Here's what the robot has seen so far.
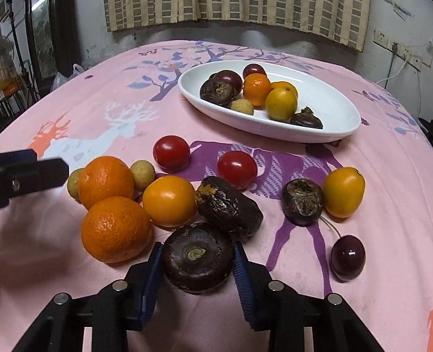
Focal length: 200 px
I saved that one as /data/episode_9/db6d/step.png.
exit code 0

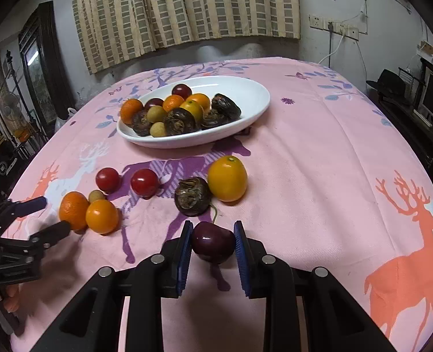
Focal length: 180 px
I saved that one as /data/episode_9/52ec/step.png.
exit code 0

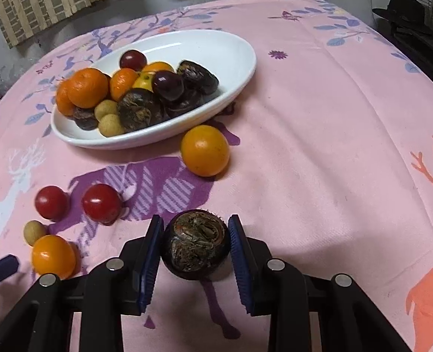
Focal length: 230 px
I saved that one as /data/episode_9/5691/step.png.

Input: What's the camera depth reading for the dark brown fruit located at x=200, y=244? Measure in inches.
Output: Approximately 4.1 in.
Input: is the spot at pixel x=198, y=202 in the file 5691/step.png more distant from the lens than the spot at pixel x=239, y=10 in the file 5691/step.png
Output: No.
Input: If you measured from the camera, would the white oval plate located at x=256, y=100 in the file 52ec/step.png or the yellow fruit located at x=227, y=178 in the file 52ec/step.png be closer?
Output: The yellow fruit.
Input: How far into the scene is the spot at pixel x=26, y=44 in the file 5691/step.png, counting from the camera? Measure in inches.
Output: Approximately 32.0 in.
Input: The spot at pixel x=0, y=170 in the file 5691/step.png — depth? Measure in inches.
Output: Approximately 8.9 in.
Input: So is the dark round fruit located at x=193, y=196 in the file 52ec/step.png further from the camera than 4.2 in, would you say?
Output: Yes.
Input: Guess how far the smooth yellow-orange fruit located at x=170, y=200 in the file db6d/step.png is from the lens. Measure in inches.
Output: Approximately 4.7 in.
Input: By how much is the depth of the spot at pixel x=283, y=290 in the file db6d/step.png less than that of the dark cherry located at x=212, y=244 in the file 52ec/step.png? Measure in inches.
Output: 1.3 in.
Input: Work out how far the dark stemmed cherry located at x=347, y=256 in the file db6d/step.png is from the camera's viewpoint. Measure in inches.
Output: Approximately 3.9 in.
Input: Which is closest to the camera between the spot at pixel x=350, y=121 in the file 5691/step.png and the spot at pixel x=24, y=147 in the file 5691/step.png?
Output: The spot at pixel x=350, y=121 in the file 5691/step.png.
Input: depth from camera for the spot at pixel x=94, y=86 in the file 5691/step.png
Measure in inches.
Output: Approximately 7.7 in.
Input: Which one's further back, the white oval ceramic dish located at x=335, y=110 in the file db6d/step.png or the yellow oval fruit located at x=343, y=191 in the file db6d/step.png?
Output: The white oval ceramic dish.
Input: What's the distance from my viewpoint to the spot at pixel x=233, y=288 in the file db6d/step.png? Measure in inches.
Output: Approximately 4.2 in.
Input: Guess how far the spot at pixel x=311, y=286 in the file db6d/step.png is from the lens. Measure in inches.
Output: Approximately 4.2 in.
